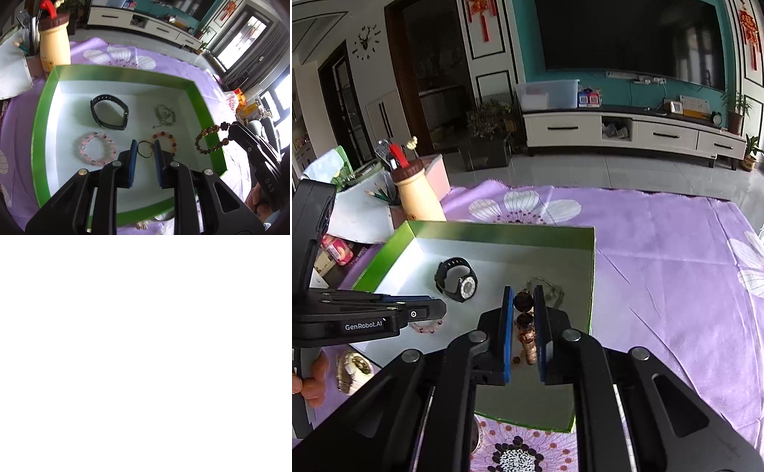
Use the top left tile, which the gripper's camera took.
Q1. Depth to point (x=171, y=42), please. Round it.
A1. about 165 centimeters

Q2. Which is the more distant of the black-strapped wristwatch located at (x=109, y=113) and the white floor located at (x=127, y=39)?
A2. the white floor

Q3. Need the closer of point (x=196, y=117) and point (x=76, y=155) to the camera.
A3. point (x=76, y=155)

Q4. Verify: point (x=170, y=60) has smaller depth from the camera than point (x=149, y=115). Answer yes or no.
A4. no

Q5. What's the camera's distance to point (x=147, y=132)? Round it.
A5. about 20 centimeters

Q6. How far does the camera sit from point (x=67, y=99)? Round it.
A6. about 17 centimeters

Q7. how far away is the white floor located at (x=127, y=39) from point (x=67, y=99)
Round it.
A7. about 145 centimeters

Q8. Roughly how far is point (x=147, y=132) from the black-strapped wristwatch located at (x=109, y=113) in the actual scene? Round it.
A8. about 8 centimeters

